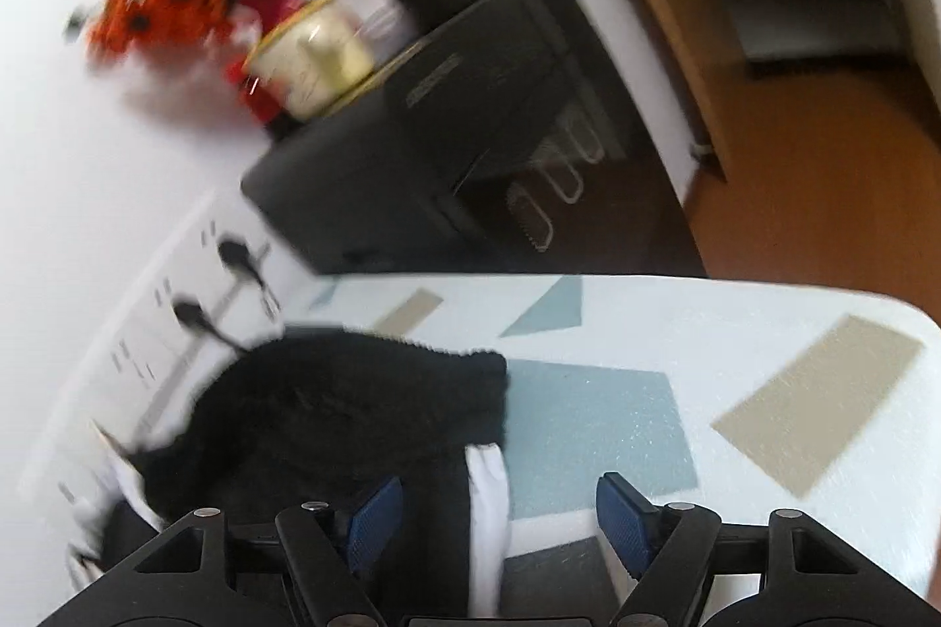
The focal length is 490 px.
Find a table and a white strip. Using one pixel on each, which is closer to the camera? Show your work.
Table: pixel (818, 381), depth ≈ 15.2 cm
White strip: pixel (489, 519), depth ≈ 18.0 cm
Comparison: 15.2 < 18.0
Closer: table
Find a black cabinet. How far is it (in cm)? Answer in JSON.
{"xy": [469, 156], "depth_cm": 33.6}
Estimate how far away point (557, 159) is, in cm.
41.0
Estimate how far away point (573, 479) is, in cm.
18.6
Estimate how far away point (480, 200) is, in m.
0.351
